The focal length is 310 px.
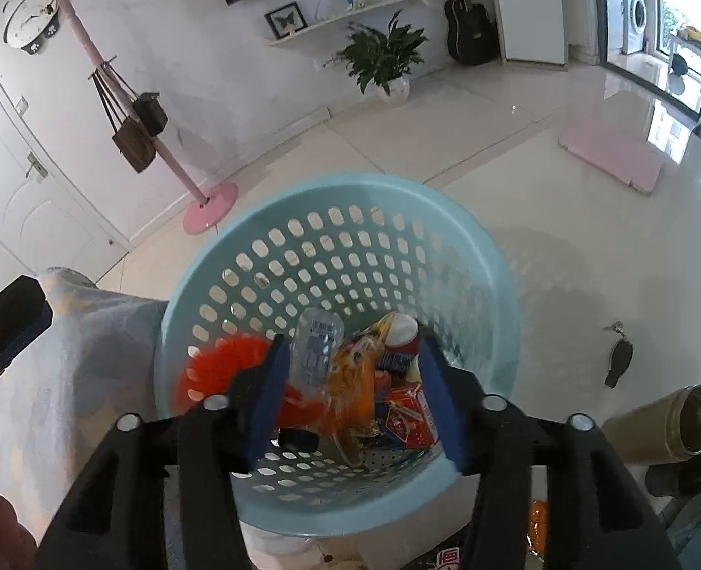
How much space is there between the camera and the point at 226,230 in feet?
0.875

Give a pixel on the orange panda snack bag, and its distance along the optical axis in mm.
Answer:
(352, 379), 278 mm

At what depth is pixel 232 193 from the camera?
1.511 metres

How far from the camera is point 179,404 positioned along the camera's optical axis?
195 millimetres

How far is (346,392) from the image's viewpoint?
0.900ft

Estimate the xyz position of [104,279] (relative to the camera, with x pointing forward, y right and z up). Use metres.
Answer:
(1.673, -1.721, 0.011)

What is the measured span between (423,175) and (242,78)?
1083 mm

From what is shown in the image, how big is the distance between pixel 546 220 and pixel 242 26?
1.593m

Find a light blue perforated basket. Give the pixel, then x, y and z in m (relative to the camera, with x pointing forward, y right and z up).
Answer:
(337, 193), at (0.251, -0.011, 0.076)

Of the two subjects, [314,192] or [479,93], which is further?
[479,93]

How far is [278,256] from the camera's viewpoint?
0.299 m

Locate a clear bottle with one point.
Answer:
(315,349)

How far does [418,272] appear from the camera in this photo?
0.923 feet

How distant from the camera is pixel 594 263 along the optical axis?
36.9 centimetres

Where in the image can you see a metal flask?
[669,425]

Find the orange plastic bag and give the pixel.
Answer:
(215, 370)

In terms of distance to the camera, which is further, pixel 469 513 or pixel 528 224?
pixel 528 224

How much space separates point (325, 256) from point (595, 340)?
0.371 metres

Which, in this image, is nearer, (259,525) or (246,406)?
(246,406)

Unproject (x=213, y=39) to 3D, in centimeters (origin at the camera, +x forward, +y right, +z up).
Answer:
(106.5, -68.9, 119.8)

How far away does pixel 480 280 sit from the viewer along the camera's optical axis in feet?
0.556

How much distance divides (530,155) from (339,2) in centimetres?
142.9
